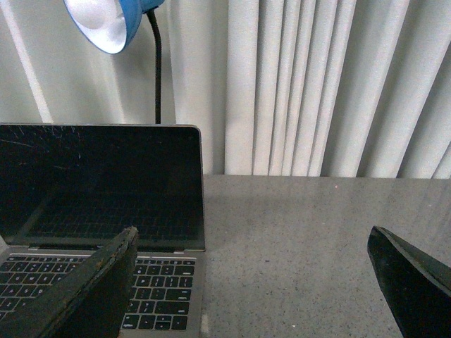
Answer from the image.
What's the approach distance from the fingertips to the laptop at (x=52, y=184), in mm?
~219 millimeters
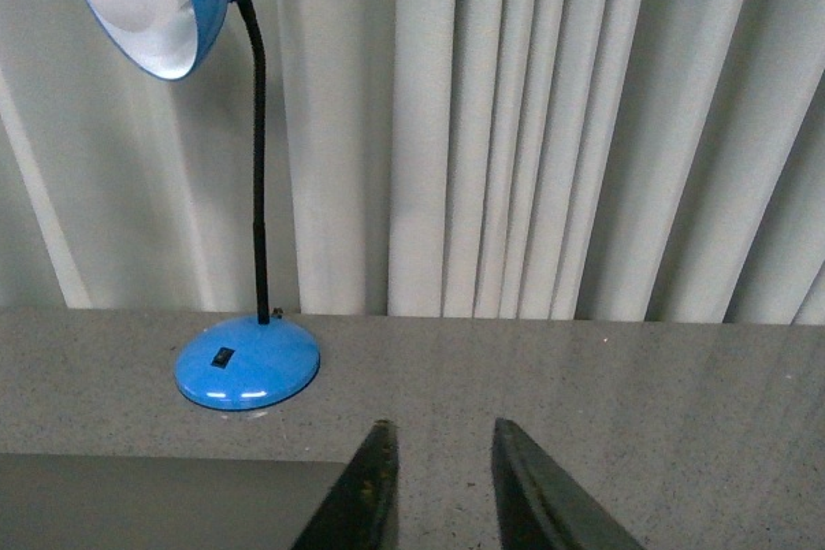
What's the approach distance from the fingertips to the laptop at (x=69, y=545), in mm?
~154 millimeters
